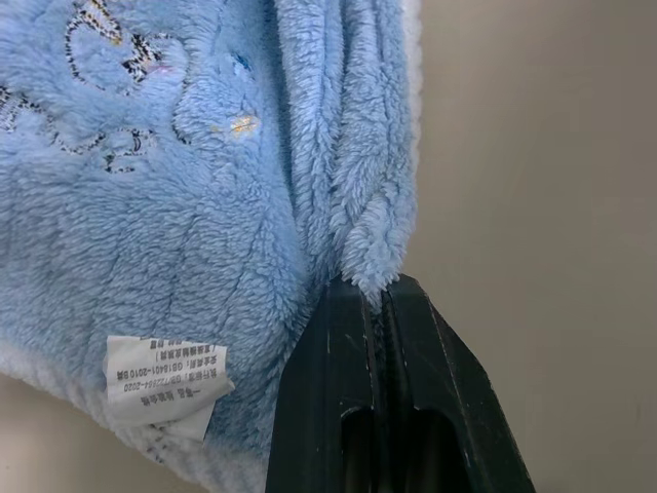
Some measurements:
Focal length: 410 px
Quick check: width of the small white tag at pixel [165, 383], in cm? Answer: Around 2.3cm across.
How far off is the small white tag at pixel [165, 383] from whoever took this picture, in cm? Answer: Approximately 7.9cm.
